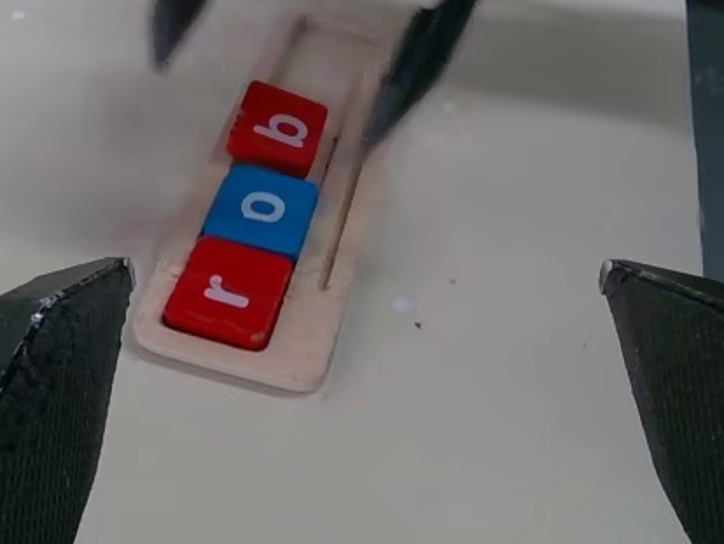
[request] What's the straight distance from the wooden tray at 303,319 over to the spot at 698,520? In mm, please. Just the number.
[reply] 129
[request] Estimate the distance between the camera and the wooden tray at 303,319. In mm, please. Just the number.
[reply] 200
[request] Give me the range from the camera to the spot at 289,230. In mm, please. Just the number.
[reply] 211
[request] I'd like to know which is nearer the camera: the spot at 607,58 or the spot at 698,520.
[reply] spot at 698,520
[request] Estimate how far from the lens the spot at 474,450 is. In mm, please. Just the number.
[reply] 188
[request] What distance separates the spot at 474,450 from the spot at 607,58? In mm, please. Just the number.
[reply] 184
